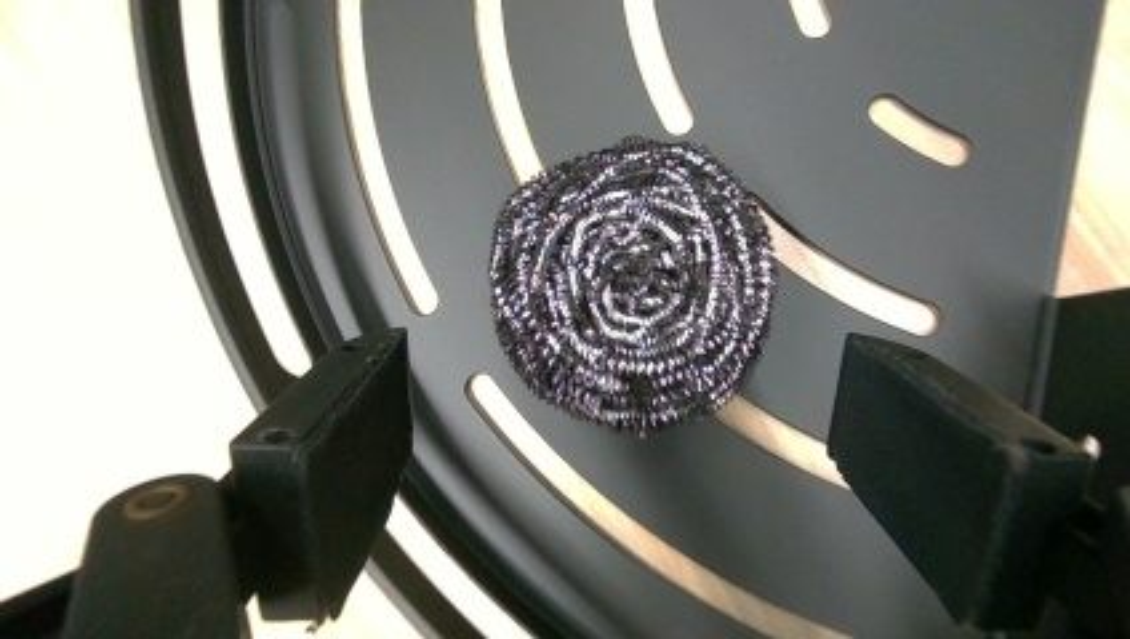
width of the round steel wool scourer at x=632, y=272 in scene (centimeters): 6
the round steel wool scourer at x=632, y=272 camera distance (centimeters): 11
